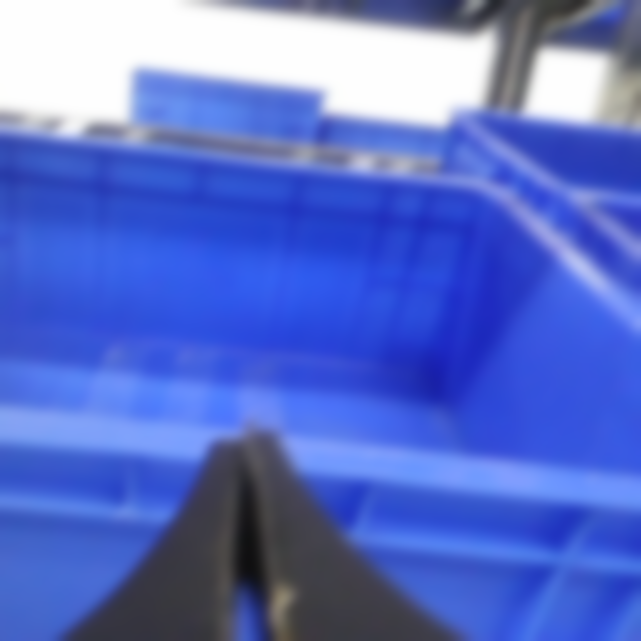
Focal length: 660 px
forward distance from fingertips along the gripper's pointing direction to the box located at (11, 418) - 6.6 cm
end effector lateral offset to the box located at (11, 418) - Left: 6.6 cm
